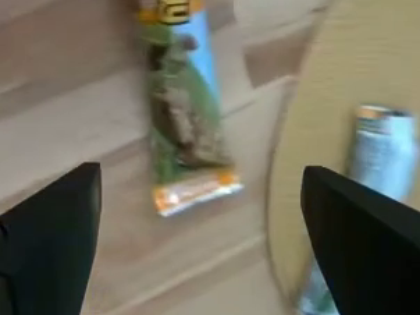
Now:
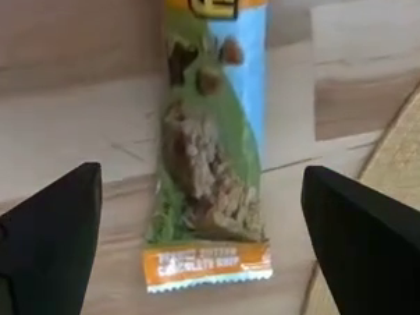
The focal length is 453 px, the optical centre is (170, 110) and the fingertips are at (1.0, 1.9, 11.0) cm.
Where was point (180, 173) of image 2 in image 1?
[168, 129]
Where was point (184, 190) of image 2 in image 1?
[172, 140]
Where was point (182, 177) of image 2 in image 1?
[170, 132]
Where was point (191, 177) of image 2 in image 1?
[176, 130]
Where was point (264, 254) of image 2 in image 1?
[234, 174]
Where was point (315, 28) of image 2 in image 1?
[236, 14]
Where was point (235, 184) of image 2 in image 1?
[207, 128]
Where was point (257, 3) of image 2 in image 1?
[200, 8]
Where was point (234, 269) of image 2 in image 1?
[215, 188]
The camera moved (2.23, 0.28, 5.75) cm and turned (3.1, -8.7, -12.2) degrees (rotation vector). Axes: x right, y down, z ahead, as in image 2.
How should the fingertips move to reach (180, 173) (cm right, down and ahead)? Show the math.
Match in image 1: (168, 129)
Lens distortion: small
With the camera's turn undone = (168, 129) rotated by (-3.1, 8.7, 12.2) degrees = (230, 160)
Parallax in x = 230 - 180 = 50 px
Pixels from centre = 230 - 170 = 60 px
Depth = (focal length * move right - pixels from centre * move ahead) / parallax = (453 * 2.23 - 60 * 5.75) / 50 = (1010.19 - 345) / 50 = 665.19 / 50 = 13.3 cm
Right of the camera = (x - centre x) * depth / focal length = (180 - 170) * 13.3 / 453 = 0.3 cm
Down from the camera = (y - centre y) * depth / focal length = (173 - 110) * 13.3 / 453 = 1.8 cm
From the fingertips = (right, down, depth) - fingertips = (0.3, 1.8, 13.3) - (1.0, 1.9, 11.0) = (-0.7, -0.1, 2.3) cm
If I closed now, would that point be between the fingertips? no
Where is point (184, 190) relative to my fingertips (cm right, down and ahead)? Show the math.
Match in image 1: (172, 140)
Lens distortion: small
With the camera's turn undone = (172, 140) rotated by (-3.1, 8.7, 12.2) degrees = (232, 172)
Parallax in x = 232 - 184 = 48 px
Pixels from centre = 232 - 170 = 62 px
Depth = (focal length * move right - pixels from centre * move ahead) / parallax = (453 * 2.23 - 62 * 5.75) / 48 = (1010.19 - 356.5) / 48 = 653.69 / 48 = 13.6 cm
Right of the camera = (x - centre x) * depth / focal length = (184 - 170) * 13.6 / 453 = 0.4 cm
Down from the camera = (y - centre y) * depth / focal length = (190 - 110) * 13.6 / 453 = 2.4 cm
From the fingertips = (right, down, depth) - fingertips = (0.4, 2.4, 13.6) - (1.0, 1.9, 11.0) = (-0.6, 0.5, 2.6) cm
If I closed now, would that point be between the fingertips? no
